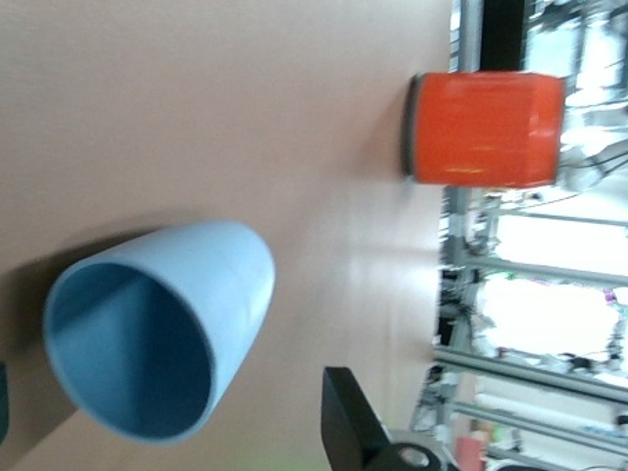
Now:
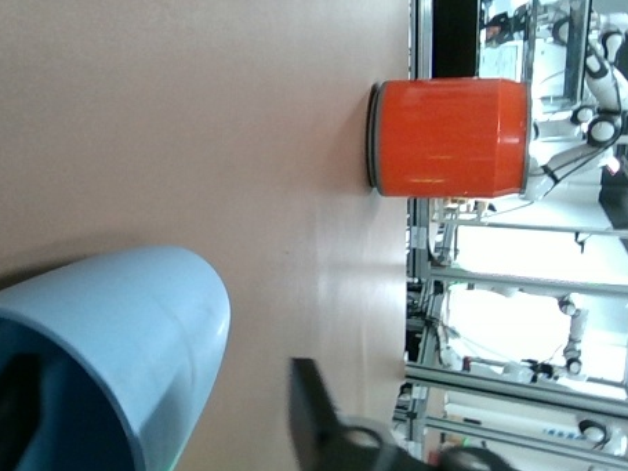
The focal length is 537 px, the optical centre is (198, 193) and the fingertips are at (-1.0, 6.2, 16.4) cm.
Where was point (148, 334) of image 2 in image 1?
[218, 281]
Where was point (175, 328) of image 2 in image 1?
[237, 280]
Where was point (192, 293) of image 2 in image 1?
[248, 256]
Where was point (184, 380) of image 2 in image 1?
[242, 319]
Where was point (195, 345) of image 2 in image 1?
[249, 295]
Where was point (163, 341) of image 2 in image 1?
[229, 288]
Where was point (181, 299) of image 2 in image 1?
[240, 259]
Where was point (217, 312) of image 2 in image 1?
[265, 274]
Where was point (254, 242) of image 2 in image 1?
[293, 222]
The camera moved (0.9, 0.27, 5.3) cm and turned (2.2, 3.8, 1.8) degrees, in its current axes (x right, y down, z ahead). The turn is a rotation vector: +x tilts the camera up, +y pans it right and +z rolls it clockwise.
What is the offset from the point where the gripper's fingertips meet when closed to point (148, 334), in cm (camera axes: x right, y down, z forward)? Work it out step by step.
Match in image 1: (218, 281)
Lens distortion: small
Corrected for the turn = (218, 281) rotated by (-2.2, -3.8, -1.8) degrees = (185, 302)
Parallax in x = 185 - 148 = 37 px
Pixels from centre = 185 - 198 = -13 px
Depth = (focal length * move right - pixels from centre * move ahead) / parallax = (537 * 0.9 - (-13) * 5.3) / 37 = (483.3 - (-68.9)) / 37 = 552.2 / 37 = 14.9 cm
Right of the camera = (x - centre x) * depth / focal length = (148 - 198) * 14.9 / 537 = -1.4 cm
Down from the camera = (y - centre y) * depth / focal length = (334 - 193) * 14.9 / 537 = 3.9 cm
From the fingertips = (right, down, depth) - fingertips = (-1.4, 3.9, 14.9) - (-1.0, 6.2, 16.4) = (-0.4, -2.3, -1.5) cm
Would closing now pinch that exact spot? no
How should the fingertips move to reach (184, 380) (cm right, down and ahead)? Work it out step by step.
Match in image 1: (242, 319)
Lens distortion: small
Corrected for the turn = (242, 319) rotated by (-2.2, -3.8, -1.8) degrees = (211, 340)
Parallax in y = 340 - 380 = -40 px
Pixels from centre = 340 - 193 = 147 px
Depth = (focal length * move down - pixels from centre * move ahead) / parallax = (537 * 0.27 - 147 * 5.3) / (-40) = (144.99 - 779.1) / (-40) = -634.11 / (-40) = 15.9 cm
Right of the camera = (x - centre x) * depth / focal length = (184 - 198) * 15.9 / 537 = -0.4 cm
Down from the camera = (y - centre y) * depth / focal length = (380 - 193) * 15.9 / 537 = 5.5 cm
From the fingertips = (right, down, depth) - fingertips = (-0.4, 5.5, 15.9) - (-1.0, 6.2, 16.4) = (0.6, -0.7, -0.5) cm
Would closing now pinch that exact spot? yes
